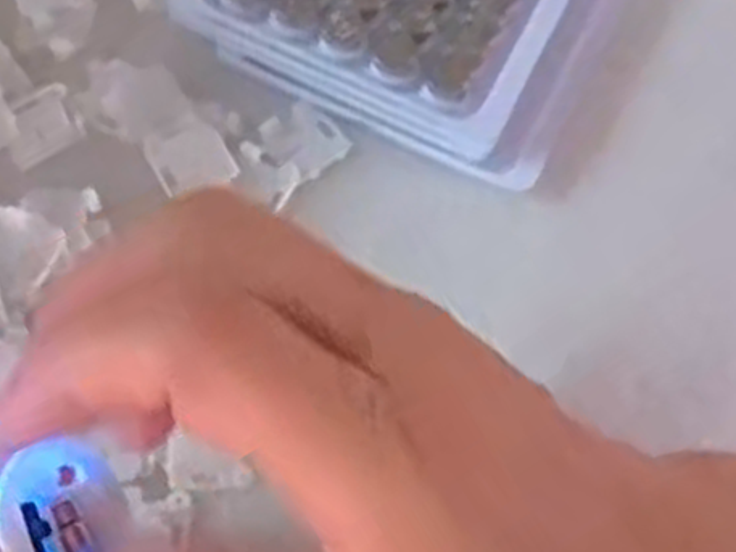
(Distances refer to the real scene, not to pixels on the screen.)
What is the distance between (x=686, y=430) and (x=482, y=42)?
116 mm

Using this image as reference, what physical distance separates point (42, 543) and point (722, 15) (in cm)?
25.0

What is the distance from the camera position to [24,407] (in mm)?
186

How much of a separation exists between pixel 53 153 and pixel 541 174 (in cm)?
13.2

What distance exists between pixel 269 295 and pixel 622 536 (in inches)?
2.88

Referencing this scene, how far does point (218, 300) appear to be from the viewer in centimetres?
18.5

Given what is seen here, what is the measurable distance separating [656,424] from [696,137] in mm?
85

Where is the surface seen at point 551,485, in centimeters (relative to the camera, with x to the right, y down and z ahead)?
(3.0, 3.5, 20.5)

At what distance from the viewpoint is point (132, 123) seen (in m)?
0.338

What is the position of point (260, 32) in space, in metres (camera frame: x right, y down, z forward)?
(-0.029, -0.065, 0.333)

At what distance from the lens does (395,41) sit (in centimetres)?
33.0

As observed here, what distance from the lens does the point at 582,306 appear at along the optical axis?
331 millimetres

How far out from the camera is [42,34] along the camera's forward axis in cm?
35.2

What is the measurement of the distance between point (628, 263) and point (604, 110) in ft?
0.149

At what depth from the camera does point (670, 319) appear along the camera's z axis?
334mm

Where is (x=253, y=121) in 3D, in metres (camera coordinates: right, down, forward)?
(-0.032, -0.043, 0.343)

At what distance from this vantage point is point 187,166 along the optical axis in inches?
13.16

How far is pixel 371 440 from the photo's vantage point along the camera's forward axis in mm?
182
